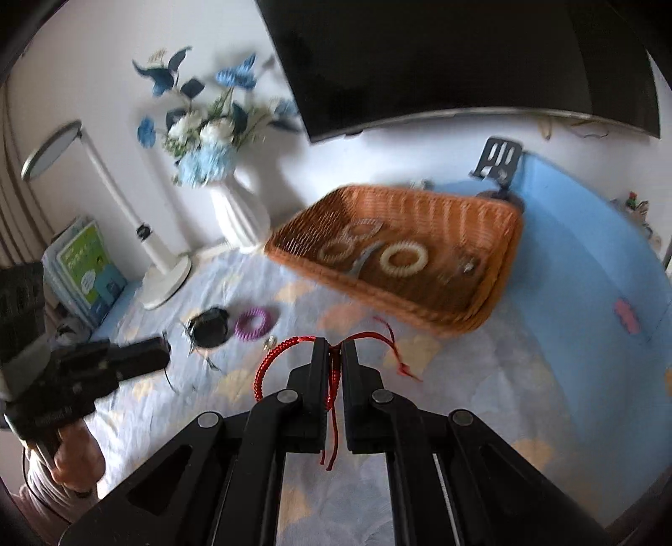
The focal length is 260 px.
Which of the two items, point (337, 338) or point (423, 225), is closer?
point (337, 338)

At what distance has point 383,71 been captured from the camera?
0.855 ft

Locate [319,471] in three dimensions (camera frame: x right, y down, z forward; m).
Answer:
(-0.012, 0.158, 0.169)

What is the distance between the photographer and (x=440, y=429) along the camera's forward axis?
0.07 metres

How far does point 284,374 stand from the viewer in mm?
255

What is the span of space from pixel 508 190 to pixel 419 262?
258 millimetres

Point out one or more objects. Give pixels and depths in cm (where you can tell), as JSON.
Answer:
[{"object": "cream spiral ring", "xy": [404, 258]}, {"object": "basket", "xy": [496, 235], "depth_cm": 26.0}, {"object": "white lamp", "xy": [162, 279], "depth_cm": 51.1}, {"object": "red braided cord bracelet", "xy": [273, 355]}]

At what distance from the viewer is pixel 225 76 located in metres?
0.26

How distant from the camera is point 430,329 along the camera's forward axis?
17.7 centimetres

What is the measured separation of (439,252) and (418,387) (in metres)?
0.16

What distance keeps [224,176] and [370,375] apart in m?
0.38

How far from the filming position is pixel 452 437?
60mm

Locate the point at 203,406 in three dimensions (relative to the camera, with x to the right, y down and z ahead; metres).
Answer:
(-0.154, 0.150, 0.249)

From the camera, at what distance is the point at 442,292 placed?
0.25 metres

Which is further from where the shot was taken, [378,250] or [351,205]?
[351,205]

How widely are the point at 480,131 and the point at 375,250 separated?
0.34 metres

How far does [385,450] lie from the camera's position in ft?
0.21

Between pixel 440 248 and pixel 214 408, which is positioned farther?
pixel 440 248
